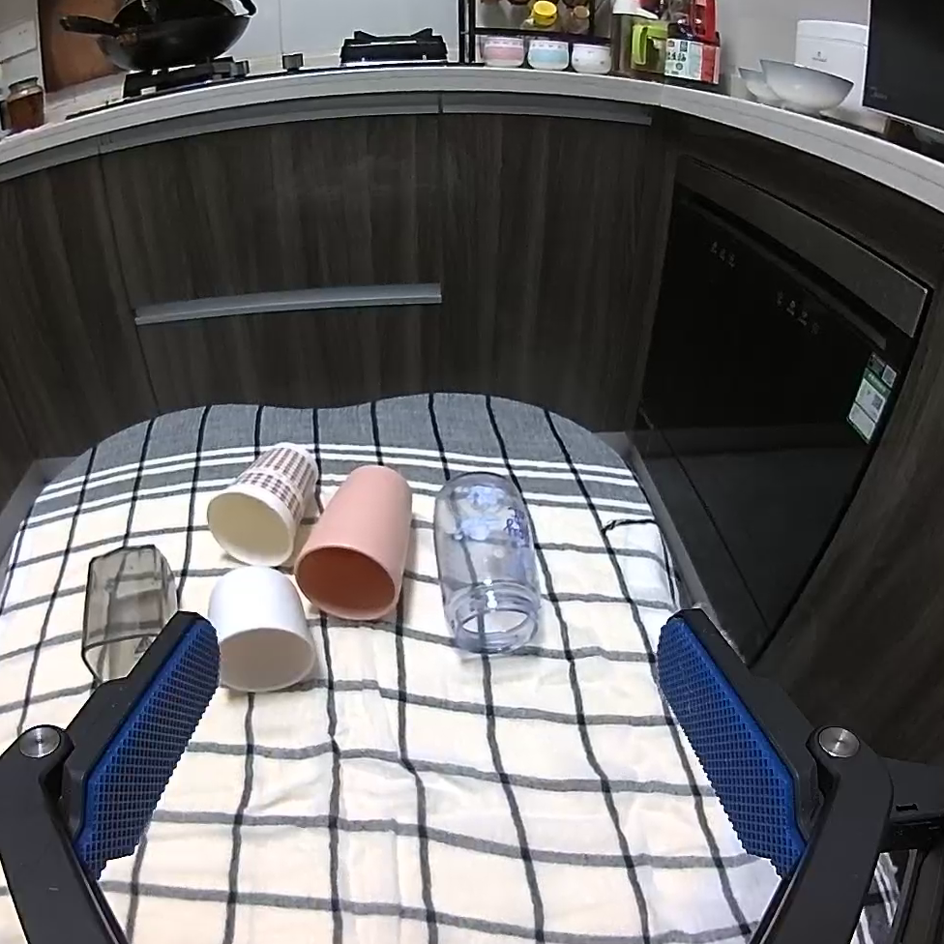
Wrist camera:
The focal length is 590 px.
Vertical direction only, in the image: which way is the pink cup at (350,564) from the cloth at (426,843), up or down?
Up.

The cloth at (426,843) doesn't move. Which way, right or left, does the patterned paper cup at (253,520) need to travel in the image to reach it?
Right.

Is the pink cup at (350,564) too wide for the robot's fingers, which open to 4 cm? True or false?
True.

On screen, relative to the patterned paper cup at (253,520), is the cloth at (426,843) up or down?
Down.

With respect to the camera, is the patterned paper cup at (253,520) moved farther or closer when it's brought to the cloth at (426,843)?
Closer.

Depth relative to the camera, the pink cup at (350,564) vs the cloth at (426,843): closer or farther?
Farther.

